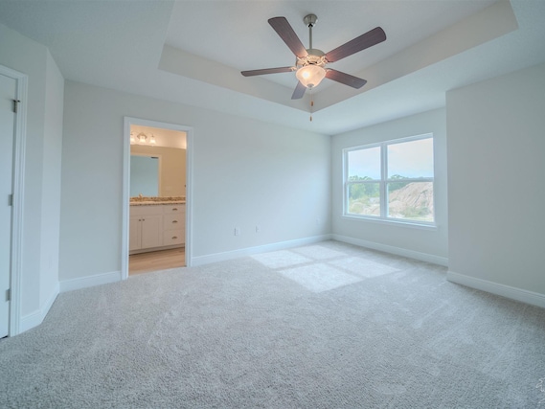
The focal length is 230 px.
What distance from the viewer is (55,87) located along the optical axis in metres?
2.46

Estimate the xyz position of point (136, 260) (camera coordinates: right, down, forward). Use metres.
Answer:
(-2.31, 0.95, 4.13)

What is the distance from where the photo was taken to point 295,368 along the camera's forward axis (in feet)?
5.00

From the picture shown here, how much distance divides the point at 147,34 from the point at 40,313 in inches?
103

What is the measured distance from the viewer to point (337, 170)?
210 inches

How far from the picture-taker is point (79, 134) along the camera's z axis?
2888mm

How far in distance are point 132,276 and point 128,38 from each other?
276 centimetres

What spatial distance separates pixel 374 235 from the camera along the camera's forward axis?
4.54 metres

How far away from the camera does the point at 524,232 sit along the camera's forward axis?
2.35 m

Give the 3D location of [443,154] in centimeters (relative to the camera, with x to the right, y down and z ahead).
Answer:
(264, -76, 348)

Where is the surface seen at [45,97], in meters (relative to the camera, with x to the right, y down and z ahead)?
(-1.98, -0.94, 2.16)

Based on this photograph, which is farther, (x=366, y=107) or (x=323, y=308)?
(x=366, y=107)

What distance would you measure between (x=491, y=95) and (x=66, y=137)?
4880 millimetres

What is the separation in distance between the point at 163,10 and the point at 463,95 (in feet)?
10.9

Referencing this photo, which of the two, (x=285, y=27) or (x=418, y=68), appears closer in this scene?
(x=285, y=27)

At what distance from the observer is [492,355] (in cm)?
158

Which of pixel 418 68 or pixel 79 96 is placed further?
pixel 79 96

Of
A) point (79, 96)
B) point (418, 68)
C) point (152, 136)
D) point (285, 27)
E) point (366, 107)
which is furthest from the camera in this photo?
point (152, 136)

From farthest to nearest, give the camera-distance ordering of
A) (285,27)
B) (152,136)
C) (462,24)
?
(152,136)
(462,24)
(285,27)

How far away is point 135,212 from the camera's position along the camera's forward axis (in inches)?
173

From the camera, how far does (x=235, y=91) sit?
313 cm

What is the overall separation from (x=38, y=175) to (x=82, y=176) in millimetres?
847

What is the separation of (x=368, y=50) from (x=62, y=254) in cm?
420
